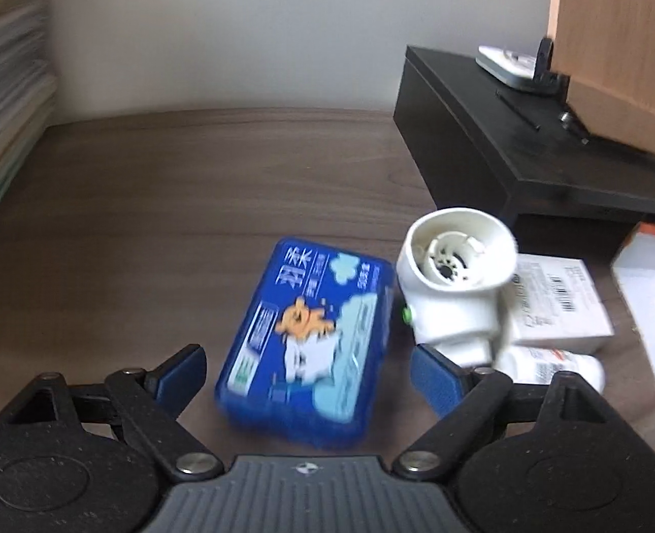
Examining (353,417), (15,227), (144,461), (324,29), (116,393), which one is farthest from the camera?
(324,29)

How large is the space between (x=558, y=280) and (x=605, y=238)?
133 mm

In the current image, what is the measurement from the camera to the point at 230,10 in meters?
0.260

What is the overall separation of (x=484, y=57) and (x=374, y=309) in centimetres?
23.9

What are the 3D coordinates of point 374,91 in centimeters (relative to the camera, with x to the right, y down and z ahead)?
(4.7, -16.9, 33.6)

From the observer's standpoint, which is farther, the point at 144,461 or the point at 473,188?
the point at 473,188

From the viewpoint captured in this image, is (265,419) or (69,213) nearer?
(265,419)

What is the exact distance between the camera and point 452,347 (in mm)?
157

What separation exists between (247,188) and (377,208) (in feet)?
0.290

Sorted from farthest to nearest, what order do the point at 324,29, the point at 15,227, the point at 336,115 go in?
the point at 336,115
the point at 324,29
the point at 15,227

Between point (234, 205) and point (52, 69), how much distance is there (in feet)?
0.829

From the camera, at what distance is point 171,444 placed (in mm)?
64

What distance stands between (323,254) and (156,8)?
0.268 metres

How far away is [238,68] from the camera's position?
30.4 centimetres

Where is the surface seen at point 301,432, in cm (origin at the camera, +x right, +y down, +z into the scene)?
(-0.9, 6.2, 13.3)

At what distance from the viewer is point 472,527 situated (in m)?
0.046

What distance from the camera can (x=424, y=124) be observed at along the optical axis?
266mm

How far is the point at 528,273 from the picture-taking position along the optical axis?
19.2 cm

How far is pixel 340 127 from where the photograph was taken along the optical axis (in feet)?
1.030

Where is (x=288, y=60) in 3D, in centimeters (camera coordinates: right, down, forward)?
(-3.3, -18.6, 30.5)

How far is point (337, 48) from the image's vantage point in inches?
11.83

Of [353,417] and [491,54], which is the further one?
[491,54]

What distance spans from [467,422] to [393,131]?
293 mm
